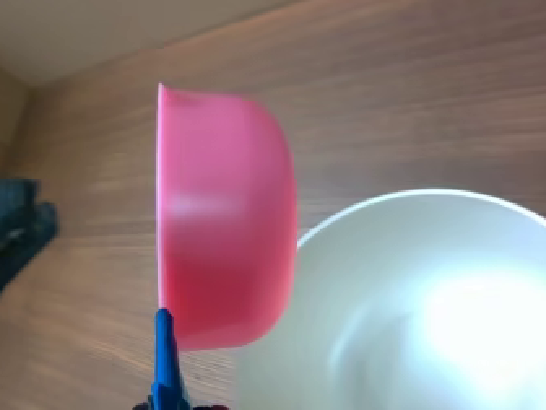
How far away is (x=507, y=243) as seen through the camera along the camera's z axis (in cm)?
24.5

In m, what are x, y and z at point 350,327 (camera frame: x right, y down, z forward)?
(0.042, 0.069, 0.302)

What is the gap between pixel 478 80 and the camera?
0.39m

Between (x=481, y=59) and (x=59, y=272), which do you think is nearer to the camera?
(x=481, y=59)

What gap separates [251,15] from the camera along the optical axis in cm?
56.9

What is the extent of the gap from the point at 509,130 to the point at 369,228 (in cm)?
14.0

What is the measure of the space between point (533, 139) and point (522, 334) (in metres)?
0.14

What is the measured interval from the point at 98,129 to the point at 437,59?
43.4cm

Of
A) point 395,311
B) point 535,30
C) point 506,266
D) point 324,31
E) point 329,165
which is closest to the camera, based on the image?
point 506,266

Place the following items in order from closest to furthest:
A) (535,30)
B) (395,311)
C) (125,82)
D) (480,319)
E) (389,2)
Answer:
1. (480,319)
2. (395,311)
3. (535,30)
4. (389,2)
5. (125,82)

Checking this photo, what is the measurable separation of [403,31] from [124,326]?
35.3 centimetres

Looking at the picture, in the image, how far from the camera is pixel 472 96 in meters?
0.38

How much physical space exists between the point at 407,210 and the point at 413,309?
0.06 m

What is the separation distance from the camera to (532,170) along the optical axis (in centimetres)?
34.0

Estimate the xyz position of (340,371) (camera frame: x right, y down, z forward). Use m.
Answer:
(0.036, 0.093, 0.299)

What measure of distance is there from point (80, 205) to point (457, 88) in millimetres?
440

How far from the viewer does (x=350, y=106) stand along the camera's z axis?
441 mm

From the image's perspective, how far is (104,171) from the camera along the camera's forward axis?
624 millimetres

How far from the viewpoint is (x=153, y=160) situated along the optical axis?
0.57 meters

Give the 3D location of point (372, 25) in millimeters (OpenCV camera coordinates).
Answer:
(79, -147, 462)

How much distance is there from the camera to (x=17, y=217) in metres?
0.19

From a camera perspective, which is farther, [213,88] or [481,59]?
[213,88]

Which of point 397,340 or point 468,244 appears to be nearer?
point 468,244
